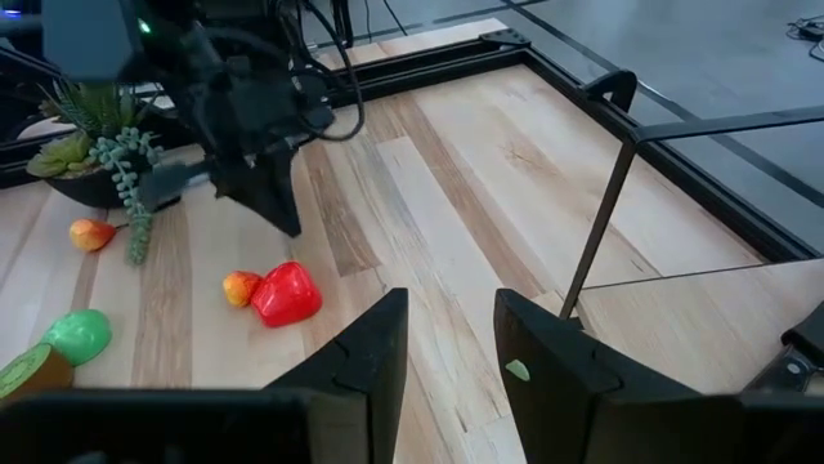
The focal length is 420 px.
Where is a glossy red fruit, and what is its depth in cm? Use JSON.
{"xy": [287, 300], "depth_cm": 34.4}
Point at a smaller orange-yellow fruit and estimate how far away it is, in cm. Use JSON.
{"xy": [90, 232], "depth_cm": 41.1}
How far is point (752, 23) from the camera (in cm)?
274.3
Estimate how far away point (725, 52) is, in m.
2.517
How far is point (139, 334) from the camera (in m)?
0.352
